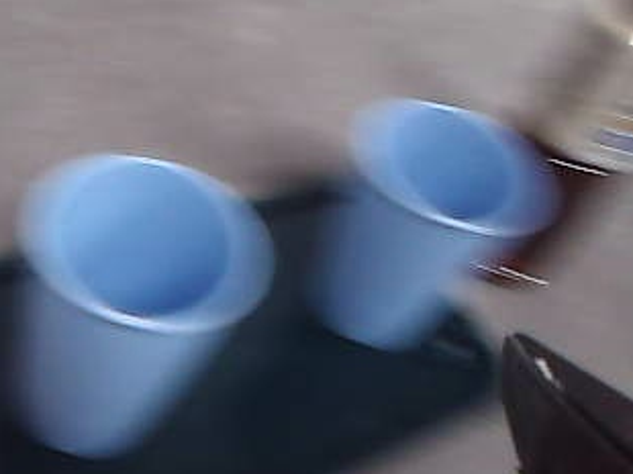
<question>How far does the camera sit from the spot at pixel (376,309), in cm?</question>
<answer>46 centimeters</answer>
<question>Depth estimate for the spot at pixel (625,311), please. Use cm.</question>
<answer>58 centimeters</answer>
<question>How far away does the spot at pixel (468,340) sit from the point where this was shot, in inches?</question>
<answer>20 inches</answer>
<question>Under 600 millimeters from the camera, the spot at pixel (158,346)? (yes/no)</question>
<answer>yes</answer>
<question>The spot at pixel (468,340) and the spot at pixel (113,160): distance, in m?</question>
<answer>0.24 meters</answer>
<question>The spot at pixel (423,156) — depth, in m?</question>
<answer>0.47 meters</answer>
